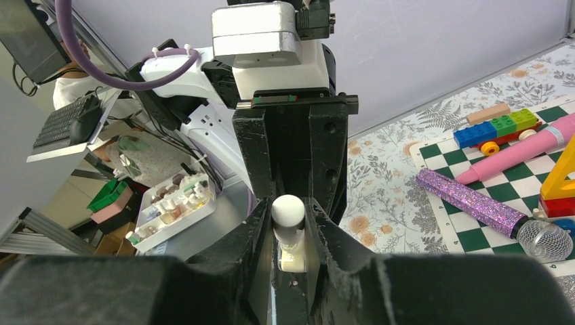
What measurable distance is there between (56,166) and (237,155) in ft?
7.578

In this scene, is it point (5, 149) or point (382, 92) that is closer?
point (382, 92)

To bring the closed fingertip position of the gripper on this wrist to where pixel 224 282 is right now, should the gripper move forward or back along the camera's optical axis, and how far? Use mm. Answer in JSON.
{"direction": "back", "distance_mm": 105}

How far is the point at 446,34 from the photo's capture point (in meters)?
0.712

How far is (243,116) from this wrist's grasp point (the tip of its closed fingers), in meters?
0.063

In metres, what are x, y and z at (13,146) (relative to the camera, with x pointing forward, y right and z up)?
(1.939, -1.847, 0.129)

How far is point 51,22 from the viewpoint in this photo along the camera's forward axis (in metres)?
0.560

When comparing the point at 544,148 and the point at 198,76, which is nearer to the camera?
the point at 198,76

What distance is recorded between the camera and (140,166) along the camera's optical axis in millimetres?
972

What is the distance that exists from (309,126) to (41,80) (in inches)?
30.86

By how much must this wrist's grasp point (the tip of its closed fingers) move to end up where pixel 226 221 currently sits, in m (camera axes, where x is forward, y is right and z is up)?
(0.636, -0.169, -0.130)

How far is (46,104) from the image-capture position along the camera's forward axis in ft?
7.241

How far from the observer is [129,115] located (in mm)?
792

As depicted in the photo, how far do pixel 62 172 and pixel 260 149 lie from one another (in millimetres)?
2610

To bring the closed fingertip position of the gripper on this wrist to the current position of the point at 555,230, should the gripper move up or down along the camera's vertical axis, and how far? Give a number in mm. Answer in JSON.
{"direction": "down", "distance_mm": 66}

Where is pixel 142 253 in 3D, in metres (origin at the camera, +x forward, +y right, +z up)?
(0.855, -0.433, -0.258)

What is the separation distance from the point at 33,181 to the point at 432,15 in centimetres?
249.7

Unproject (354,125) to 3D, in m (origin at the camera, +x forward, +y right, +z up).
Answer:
(0.856, 0.187, 0.117)

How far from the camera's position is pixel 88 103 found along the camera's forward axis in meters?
0.717

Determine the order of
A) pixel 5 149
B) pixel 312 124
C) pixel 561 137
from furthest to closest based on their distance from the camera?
pixel 5 149 > pixel 561 137 > pixel 312 124

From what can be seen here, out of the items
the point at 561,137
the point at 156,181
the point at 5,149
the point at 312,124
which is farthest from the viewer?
the point at 5,149

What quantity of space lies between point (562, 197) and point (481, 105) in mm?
317

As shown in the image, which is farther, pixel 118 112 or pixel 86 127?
pixel 118 112

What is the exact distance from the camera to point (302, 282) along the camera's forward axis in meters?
0.548

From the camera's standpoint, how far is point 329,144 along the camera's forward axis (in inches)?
7.08

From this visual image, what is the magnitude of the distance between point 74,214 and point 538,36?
3315 mm

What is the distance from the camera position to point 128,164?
97.4 centimetres
